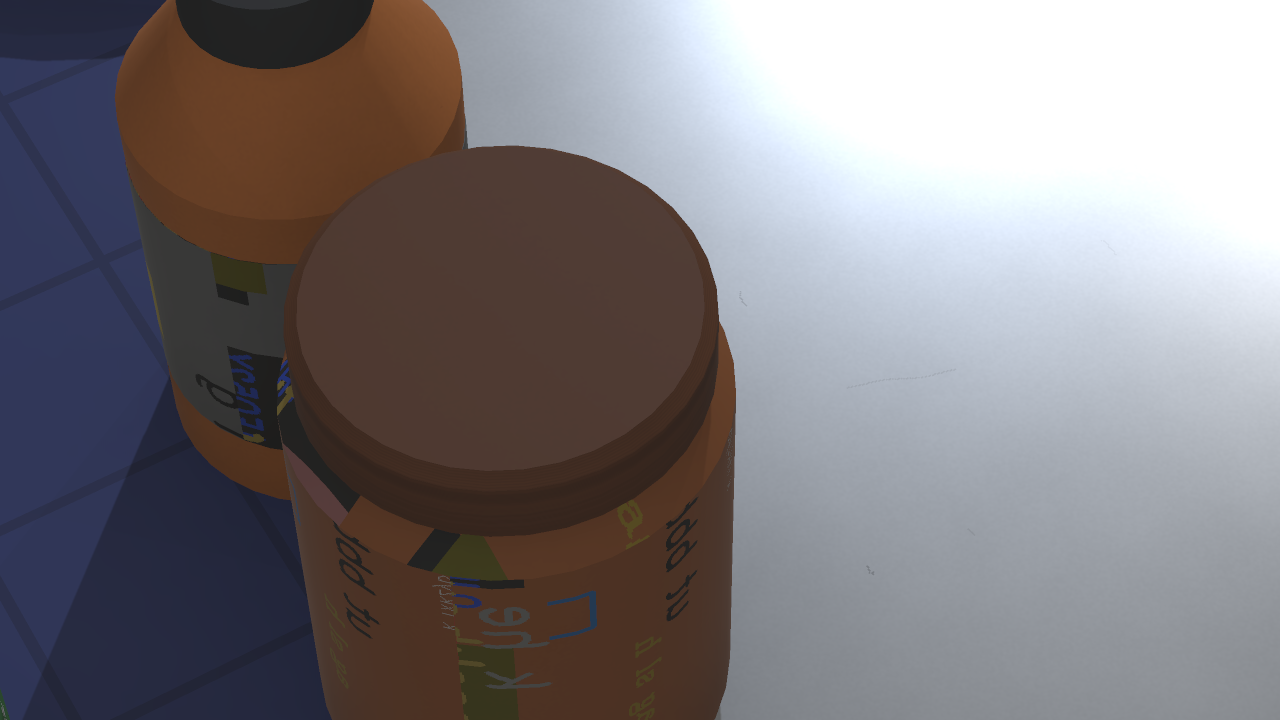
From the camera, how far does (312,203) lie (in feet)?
1.66

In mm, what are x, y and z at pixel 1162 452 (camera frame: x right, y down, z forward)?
(89, 16, 571)

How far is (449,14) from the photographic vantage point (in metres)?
0.63

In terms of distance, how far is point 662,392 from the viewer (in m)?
0.46

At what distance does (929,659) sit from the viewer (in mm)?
547

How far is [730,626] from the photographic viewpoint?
53.2 centimetres

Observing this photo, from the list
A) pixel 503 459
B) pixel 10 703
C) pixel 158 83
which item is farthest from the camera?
pixel 10 703

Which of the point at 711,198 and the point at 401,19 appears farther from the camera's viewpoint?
the point at 711,198

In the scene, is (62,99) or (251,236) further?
(62,99)

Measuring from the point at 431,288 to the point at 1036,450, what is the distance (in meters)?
0.14

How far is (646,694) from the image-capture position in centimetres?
50.1

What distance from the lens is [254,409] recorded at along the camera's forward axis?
0.55 m

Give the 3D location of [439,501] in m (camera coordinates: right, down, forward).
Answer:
(-0.027, 0.019, 0.454)

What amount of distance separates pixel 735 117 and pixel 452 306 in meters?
0.16

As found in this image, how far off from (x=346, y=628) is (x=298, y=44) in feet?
0.28

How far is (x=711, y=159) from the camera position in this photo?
611 millimetres

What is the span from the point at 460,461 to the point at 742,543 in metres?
0.12

